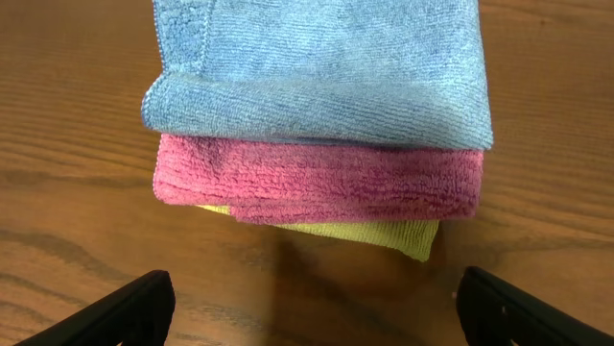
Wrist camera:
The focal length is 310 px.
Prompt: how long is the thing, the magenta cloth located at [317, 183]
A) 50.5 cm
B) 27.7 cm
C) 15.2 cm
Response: C

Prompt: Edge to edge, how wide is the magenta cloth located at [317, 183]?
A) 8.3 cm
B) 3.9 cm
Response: B

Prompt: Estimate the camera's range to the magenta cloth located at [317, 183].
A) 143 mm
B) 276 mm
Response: A

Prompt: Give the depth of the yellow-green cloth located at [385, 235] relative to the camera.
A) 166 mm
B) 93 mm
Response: A

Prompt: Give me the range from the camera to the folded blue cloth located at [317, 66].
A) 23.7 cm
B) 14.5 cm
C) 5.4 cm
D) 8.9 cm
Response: B

